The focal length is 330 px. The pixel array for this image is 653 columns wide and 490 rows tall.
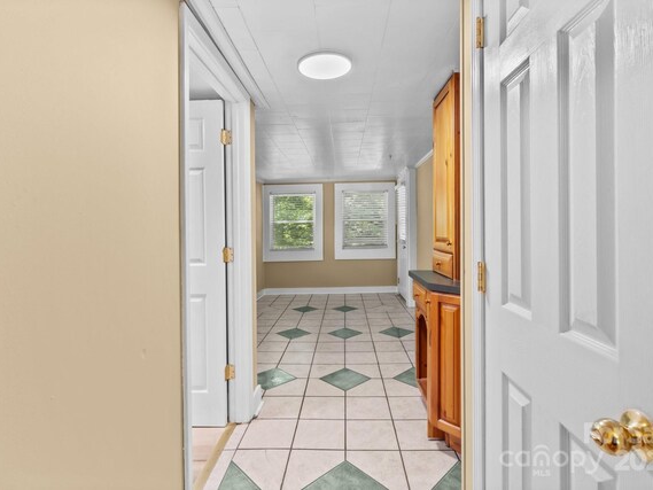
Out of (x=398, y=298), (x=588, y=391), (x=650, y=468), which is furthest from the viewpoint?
(x=398, y=298)

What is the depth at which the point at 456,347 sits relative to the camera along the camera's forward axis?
67.6 inches

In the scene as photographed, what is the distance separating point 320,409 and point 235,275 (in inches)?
44.2

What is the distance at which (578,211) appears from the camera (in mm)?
657

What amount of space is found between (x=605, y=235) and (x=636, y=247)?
84 millimetres

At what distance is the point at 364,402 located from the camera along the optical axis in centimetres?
244

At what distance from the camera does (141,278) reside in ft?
3.41

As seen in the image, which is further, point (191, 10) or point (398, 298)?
point (398, 298)

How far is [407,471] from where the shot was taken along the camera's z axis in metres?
1.72

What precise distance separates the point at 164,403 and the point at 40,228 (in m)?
0.75

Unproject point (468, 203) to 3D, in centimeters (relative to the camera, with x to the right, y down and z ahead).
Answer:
(51, -15, 118)

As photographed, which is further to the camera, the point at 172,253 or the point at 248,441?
the point at 248,441

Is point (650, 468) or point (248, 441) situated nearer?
point (650, 468)

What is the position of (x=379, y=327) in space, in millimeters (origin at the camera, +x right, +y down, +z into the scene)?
(700, 1090, 4389)

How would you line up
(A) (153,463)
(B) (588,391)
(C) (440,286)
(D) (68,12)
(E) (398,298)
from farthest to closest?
1. (E) (398,298)
2. (C) (440,286)
3. (A) (153,463)
4. (D) (68,12)
5. (B) (588,391)

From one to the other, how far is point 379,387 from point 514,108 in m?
2.35

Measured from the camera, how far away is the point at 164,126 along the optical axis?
1174 mm

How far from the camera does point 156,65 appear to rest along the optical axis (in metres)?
1.12

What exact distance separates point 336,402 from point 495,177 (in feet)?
6.70

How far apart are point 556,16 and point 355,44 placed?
116 centimetres

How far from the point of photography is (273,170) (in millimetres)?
5368

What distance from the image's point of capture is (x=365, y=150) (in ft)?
13.5

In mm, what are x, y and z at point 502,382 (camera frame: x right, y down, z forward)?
(523, 409, 979)
